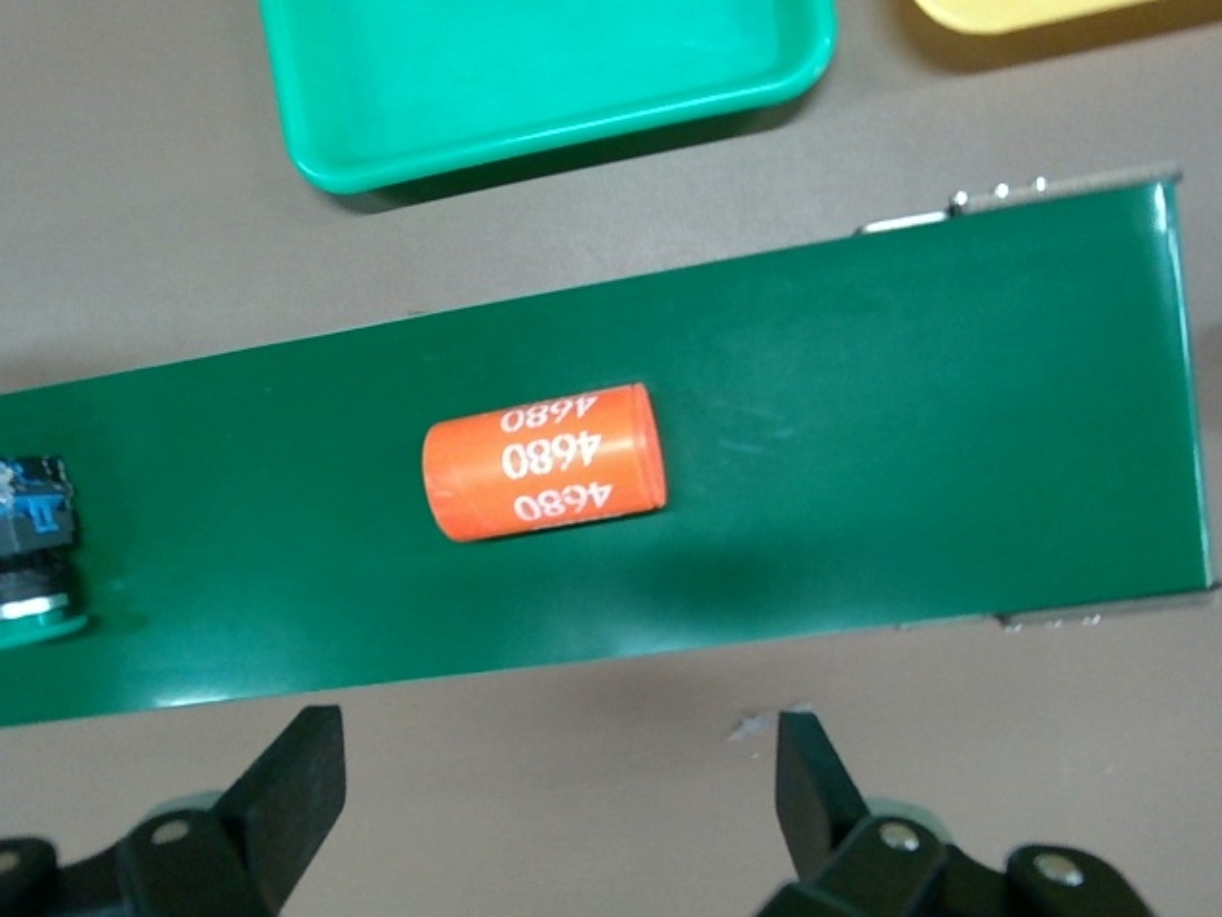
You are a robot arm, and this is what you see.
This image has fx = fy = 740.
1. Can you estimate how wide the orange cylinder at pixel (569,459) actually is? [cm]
Approximately 4.6 centimetres.
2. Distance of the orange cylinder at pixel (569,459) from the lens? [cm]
Approximately 26.1 centimetres.
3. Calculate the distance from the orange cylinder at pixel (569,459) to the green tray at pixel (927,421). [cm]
Approximately 13.4 centimetres.
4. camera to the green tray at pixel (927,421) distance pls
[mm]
Approximately 276 millimetres.
